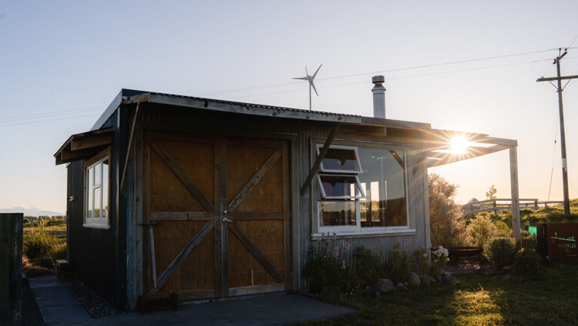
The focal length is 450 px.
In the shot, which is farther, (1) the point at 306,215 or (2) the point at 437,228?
(2) the point at 437,228

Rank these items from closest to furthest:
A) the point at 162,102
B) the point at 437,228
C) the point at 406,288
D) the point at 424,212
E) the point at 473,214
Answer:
the point at 162,102
the point at 406,288
the point at 424,212
the point at 437,228
the point at 473,214

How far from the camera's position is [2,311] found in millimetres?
4913

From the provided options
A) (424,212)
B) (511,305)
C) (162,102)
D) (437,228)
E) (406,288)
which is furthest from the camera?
(437,228)

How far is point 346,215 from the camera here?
8.00 m

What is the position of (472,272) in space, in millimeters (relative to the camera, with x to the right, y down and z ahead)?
(3997, 2384, 9770)

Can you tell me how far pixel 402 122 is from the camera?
30.2 ft

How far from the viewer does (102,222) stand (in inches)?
283

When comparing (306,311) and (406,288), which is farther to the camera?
(406,288)

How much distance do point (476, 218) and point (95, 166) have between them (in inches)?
474

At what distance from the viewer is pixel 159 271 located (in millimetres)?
6042

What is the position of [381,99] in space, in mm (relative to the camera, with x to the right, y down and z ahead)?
(2055, -1403, 10021)

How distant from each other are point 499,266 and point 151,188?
7545mm

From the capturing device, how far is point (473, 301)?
655cm

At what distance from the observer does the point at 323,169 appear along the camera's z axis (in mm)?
7685

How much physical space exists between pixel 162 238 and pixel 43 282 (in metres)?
4.61

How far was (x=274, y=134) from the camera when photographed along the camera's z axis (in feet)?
23.6

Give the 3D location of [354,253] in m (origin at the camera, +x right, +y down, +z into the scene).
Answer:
(1.14, 1.60, 7.81)

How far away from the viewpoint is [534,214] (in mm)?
25148

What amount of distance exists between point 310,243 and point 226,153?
2.11 metres

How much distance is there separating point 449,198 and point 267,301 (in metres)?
9.48

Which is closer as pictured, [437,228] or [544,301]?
[544,301]

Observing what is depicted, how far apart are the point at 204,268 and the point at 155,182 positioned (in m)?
1.43
